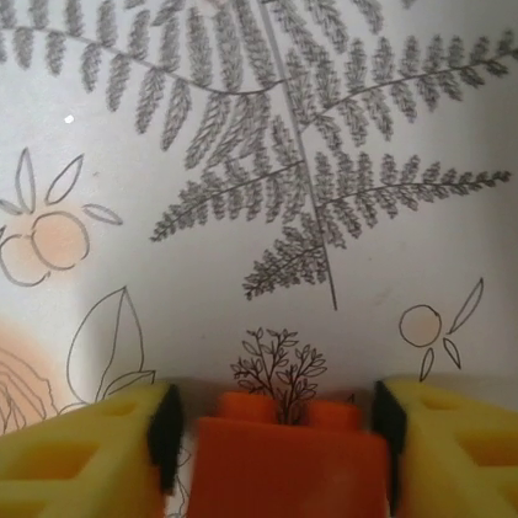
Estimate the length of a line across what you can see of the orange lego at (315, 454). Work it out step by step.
Actual span ≈ 3.2 cm
Endpoints: (196, 454), (386, 454)
Span in the image = 386 − 196 = 190 px
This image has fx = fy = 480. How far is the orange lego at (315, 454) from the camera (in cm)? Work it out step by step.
Depth = focal length × actual span ÷ span in the image = 480 × 3.2 ÷ 190 = 8.1 cm
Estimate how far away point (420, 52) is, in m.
0.07
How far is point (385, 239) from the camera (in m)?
0.08
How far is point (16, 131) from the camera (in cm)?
7.9
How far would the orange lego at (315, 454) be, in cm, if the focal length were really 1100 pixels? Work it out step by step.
Depth = focal length × actual span ÷ span in the image = 1100 × 3.2 ÷ 190 = 18.5 cm
